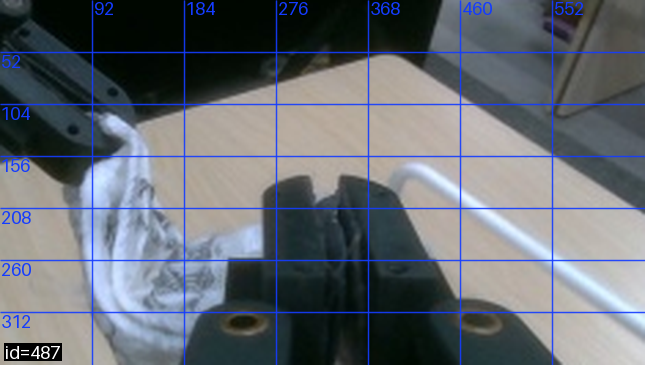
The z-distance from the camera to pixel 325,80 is 707 mm.
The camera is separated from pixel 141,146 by 147 mm.
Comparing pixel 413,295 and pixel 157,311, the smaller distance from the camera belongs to pixel 413,295.
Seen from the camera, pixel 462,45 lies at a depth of 2198 mm.
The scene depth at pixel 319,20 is 1620 mm.
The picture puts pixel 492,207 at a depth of 563 mm.
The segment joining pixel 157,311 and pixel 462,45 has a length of 2224 mm.
